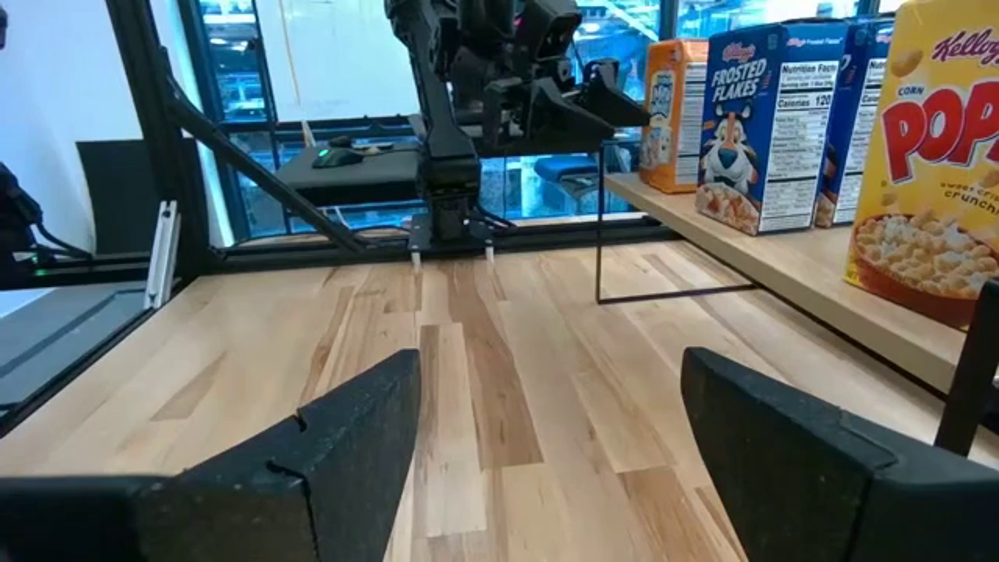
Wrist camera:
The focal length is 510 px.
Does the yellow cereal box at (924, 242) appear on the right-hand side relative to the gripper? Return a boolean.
True
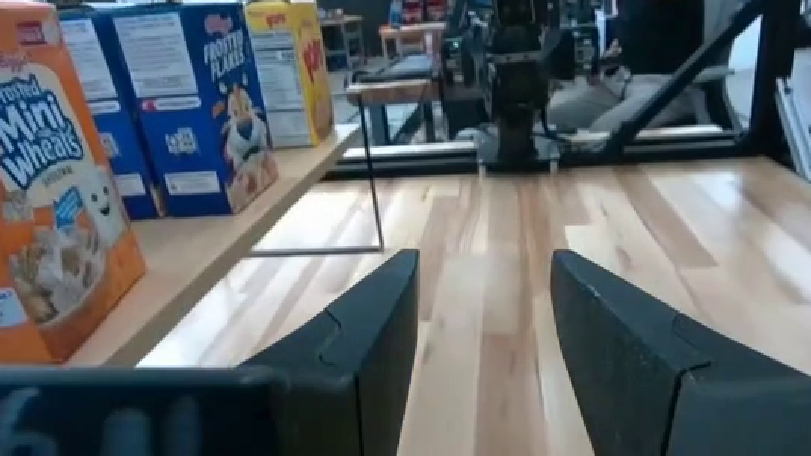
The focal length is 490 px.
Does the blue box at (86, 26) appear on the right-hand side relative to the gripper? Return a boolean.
False
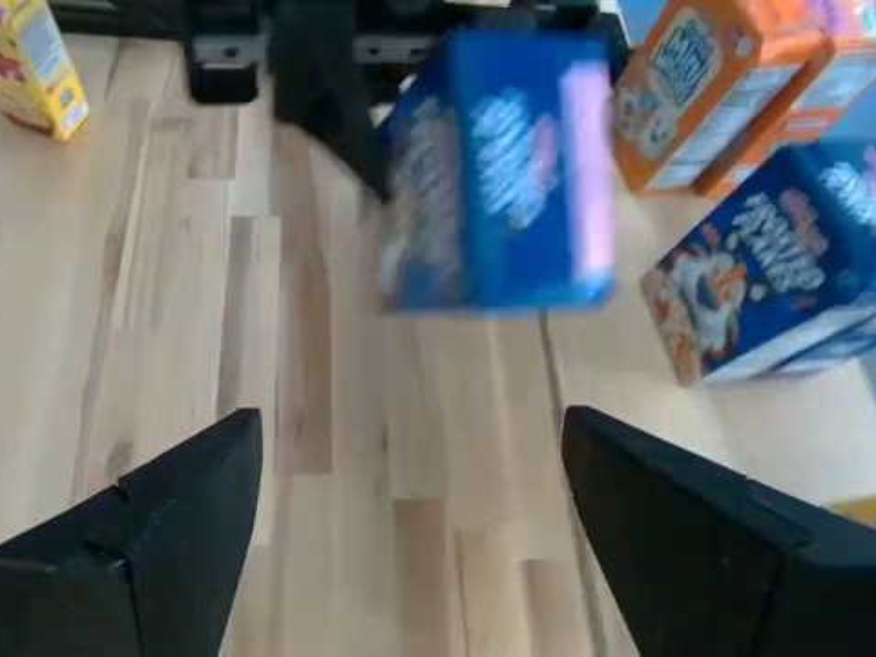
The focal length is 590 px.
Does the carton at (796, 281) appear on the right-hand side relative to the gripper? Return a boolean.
True
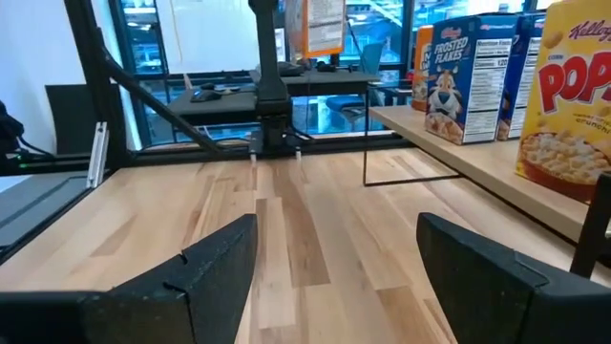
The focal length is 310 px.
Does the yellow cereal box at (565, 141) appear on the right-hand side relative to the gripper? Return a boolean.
True
